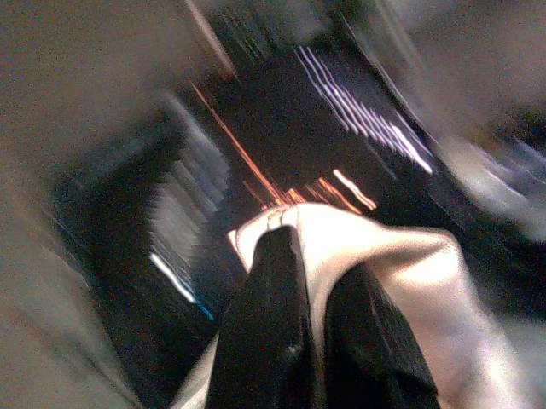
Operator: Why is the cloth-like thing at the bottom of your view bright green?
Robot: It isn't green; it's pale, creamy white.
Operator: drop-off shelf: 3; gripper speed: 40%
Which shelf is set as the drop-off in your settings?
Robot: The drop-off is set to shelf 3.
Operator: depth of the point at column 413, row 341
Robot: approximately 0.065 meters
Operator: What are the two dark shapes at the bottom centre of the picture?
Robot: Your gripper's fingers.
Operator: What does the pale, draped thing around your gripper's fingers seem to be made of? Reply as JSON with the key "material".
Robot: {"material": "fabric"}
